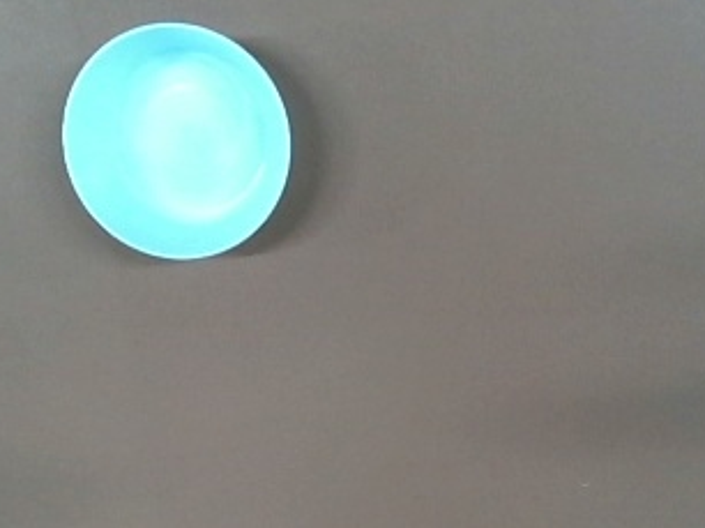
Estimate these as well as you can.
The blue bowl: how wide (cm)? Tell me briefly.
Maybe 12.0 cm.
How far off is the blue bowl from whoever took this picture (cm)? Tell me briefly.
About 50.1 cm from the camera.
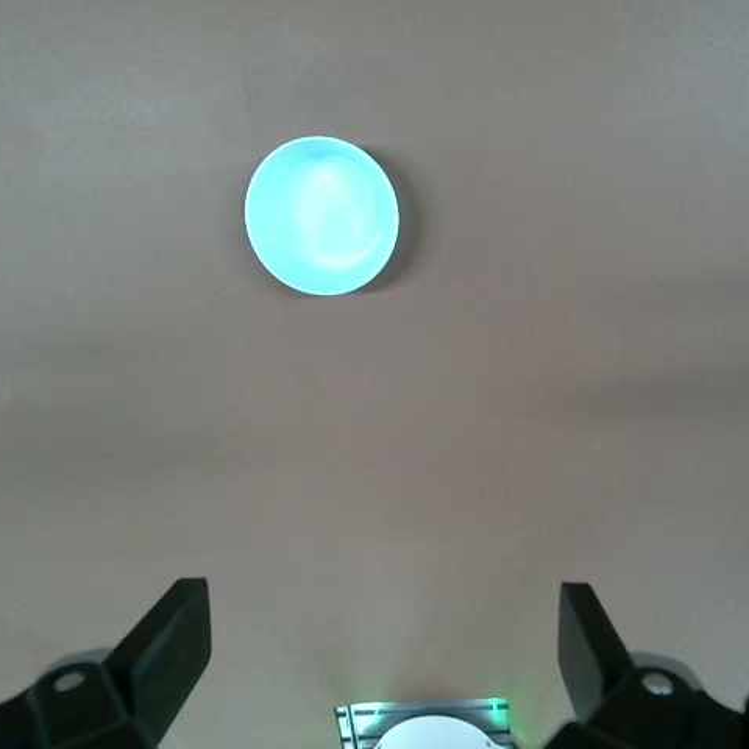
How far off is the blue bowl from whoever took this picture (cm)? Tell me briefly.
About 49.9 cm from the camera.
